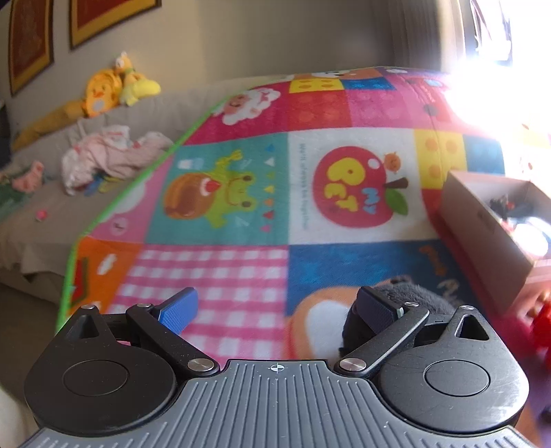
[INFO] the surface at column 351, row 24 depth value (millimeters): 852
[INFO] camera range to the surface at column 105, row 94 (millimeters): 962
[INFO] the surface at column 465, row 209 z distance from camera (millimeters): 249
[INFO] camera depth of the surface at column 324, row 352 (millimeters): 177
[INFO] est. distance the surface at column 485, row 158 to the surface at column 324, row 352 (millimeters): 406
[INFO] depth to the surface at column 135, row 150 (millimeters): 763
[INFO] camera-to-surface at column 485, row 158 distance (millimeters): 318
